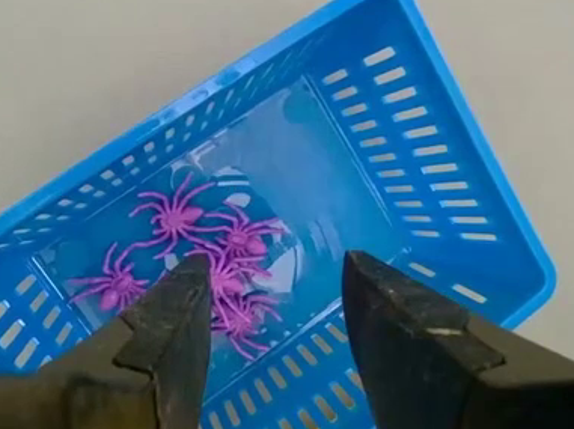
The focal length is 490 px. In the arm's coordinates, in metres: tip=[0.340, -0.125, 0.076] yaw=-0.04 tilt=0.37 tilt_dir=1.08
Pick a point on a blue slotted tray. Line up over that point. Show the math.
Blue slotted tray: at (457, 202)
Spot straight below the gripper: (219, 243)
Gap right in the picture ≈ 0.076 m
Gap up in the picture ≈ 0.016 m
Picture right, in the arm's axes = (cos(yaw), sin(yaw)) = (cos(-0.04), sin(-0.04)) = (0.999, -0.040)
Picture up, in the arm's axes = (-sin(yaw), cos(yaw)) = (0.040, 0.999)
Move = gap right × picture right + gap up × picture up = 0.076 × (0.999, -0.040) + 0.016 × (0.040, 0.999) = (0.077, 0.013) m
Goal = tip + move = (0.340, -0.125) + (0.077, 0.013) = (0.417, -0.112) m
Length of the move = √(0.077² + 0.013²) = 0.078 m
Lined up to begin with (within 0.02 m)? 0.078 ≥ 0.02, so no
